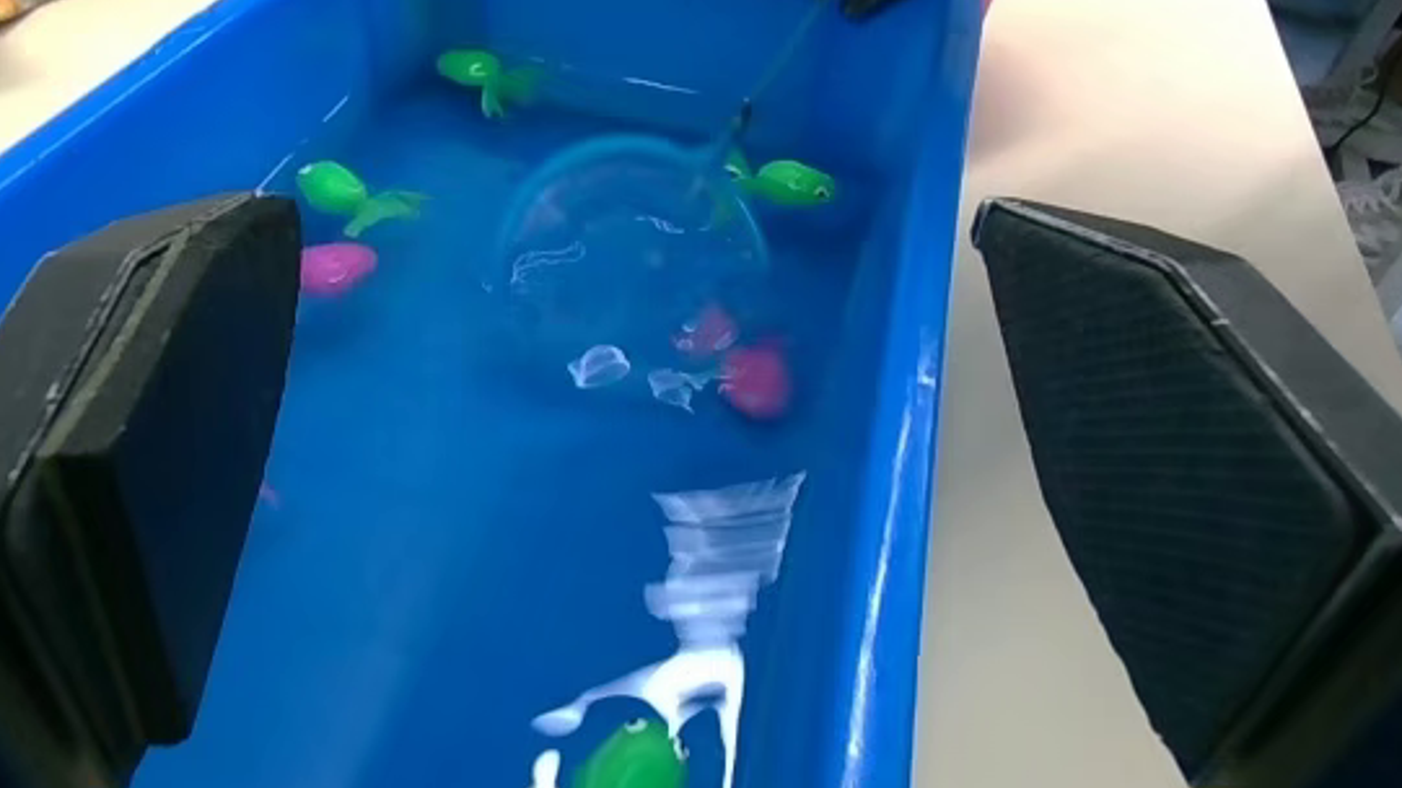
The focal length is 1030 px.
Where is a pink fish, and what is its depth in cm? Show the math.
Position in the image: (755, 387)
Endpoints: (724, 382), (789, 382)
Size in pixels = 789 - 724 = 65 px
Real size ≈ 1.6 cm
Distance = focal length × real size / size in pixels = 1030 × 1.6 / 65 = 25.4 cm
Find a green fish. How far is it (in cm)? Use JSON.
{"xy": [628, 786], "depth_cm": 17.4}
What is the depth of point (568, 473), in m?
0.23
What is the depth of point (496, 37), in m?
0.35
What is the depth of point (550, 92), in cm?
35.0
